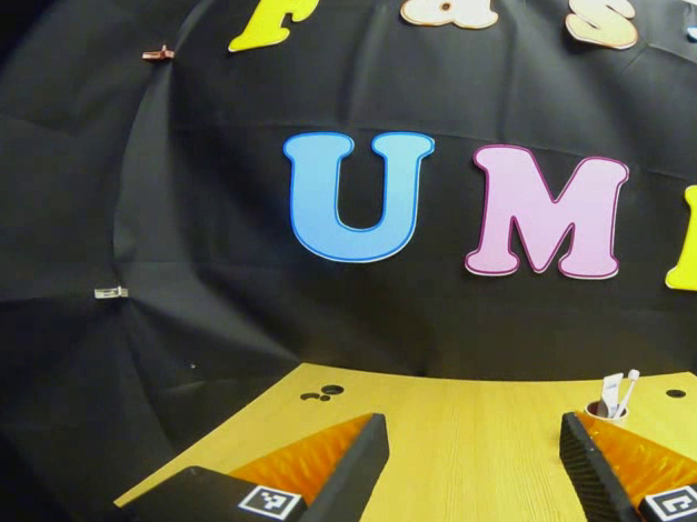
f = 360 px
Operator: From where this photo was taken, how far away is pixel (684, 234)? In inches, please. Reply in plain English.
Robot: From the viewpoint of this photo, pixel (684, 234) is 21.6in away.
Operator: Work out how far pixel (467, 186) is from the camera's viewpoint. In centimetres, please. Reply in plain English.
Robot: Pixel (467, 186) lies at roughly 70.3cm from the camera.
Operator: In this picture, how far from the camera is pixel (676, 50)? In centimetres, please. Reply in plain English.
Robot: The distance from the camera to pixel (676, 50) is 46.5cm.
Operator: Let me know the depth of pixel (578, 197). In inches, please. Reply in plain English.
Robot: The range from the camera to pixel (578, 197) is 24.6in.
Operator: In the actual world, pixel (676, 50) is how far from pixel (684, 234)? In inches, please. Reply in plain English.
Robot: Measured point to point, pixel (676, 50) and pixel (684, 234) are 23.4in apart.
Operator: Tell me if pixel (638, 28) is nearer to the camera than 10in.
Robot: Nope.
